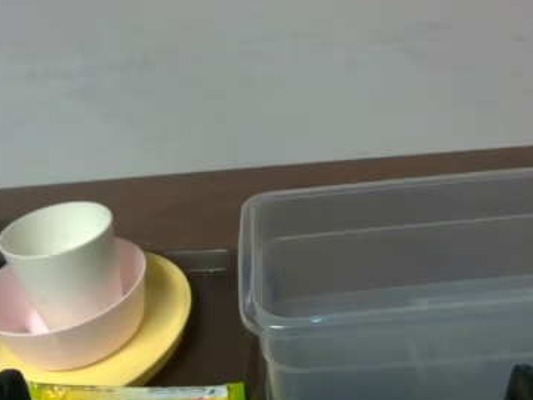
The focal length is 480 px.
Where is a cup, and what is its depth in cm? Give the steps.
Location: (82, 267)
Edges: (19, 285), (113, 238)
Apparent size = √((113 − 19)² + (285 − 238)²) = 105 px
Physical size ≈ 6.9 cm
Distance from the camera = focal length × physical size ÷ apparent size = 480 × 6.9 ÷ 105 = 31.5 cm
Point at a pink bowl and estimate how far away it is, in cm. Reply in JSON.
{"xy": [65, 348], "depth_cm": 31.3}
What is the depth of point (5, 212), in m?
0.58
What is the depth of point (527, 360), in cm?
22.5
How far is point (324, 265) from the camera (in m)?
0.34
